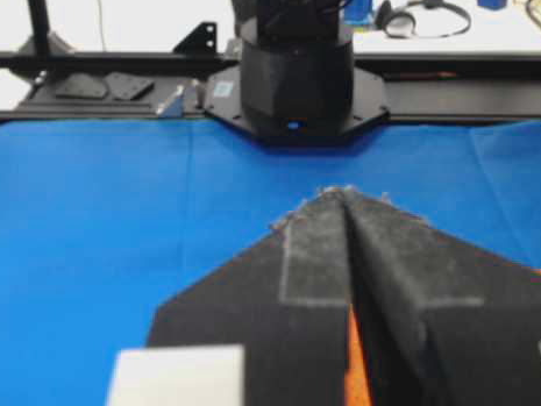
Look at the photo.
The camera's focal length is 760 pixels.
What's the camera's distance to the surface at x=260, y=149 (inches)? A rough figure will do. Its depth is about 30 inches.
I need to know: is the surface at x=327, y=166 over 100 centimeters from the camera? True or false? False
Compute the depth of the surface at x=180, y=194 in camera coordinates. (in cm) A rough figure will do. The depth is 69 centimeters.
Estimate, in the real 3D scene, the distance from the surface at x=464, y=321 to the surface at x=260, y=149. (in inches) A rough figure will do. Best guess: 26 inches.
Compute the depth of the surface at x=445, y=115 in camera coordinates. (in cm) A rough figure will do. Its depth is about 82 centimeters.
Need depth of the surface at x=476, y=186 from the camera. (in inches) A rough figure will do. The depth is 28 inches.
